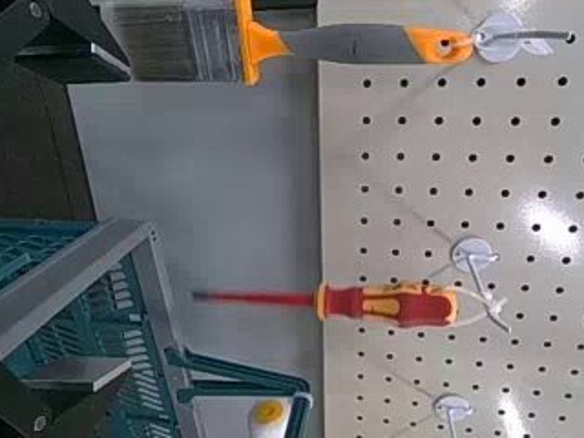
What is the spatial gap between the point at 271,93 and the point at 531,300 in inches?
11.80

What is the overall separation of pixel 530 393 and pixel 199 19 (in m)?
0.434

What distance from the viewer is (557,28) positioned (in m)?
0.267

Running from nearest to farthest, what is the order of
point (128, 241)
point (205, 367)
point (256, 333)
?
point (128, 241), point (205, 367), point (256, 333)

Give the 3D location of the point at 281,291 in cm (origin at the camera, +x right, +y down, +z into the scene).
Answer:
(-1.0, 7.8, 43.1)

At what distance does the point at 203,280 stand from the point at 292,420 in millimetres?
201

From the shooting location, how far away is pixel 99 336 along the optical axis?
351 millimetres

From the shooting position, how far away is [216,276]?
17.44 inches

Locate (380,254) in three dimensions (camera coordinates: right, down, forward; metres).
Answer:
(0.081, 0.033, 0.358)

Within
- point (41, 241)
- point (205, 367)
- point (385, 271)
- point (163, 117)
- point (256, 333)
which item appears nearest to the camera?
point (41, 241)

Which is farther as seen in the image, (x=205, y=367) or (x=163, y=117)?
(x=163, y=117)

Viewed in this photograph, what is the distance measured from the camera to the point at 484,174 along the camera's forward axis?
0.312m

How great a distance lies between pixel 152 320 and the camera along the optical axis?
32.4cm

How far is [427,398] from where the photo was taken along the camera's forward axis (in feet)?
1.315

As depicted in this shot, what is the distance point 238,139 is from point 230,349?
0.250 metres

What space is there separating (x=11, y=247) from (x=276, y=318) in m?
0.254

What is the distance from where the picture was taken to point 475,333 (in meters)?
0.362

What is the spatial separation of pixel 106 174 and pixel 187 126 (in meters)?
0.111

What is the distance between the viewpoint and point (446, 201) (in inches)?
12.90

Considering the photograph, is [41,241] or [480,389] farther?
[480,389]

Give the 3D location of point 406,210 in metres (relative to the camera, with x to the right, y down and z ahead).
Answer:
(0.099, -0.007, 0.338)

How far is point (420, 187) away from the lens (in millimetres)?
329

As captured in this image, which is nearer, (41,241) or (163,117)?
(41,241)
